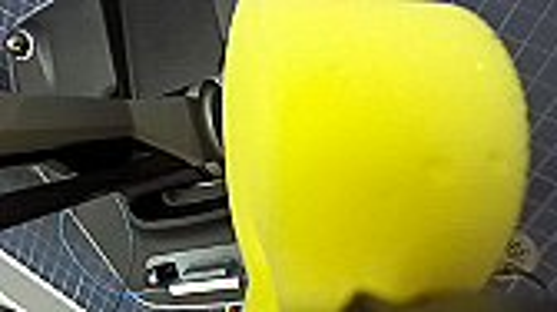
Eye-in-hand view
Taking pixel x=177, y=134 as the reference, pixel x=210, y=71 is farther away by 15.6 centimeters.
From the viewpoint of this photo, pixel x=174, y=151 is 28.3 centimeters away.
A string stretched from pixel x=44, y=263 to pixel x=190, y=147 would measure 98.2 centimeters.
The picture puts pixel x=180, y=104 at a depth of 29.5 centimeters.
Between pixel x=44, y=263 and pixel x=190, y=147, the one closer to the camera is pixel x=190, y=147.
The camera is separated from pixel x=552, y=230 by 59.1 centimeters.
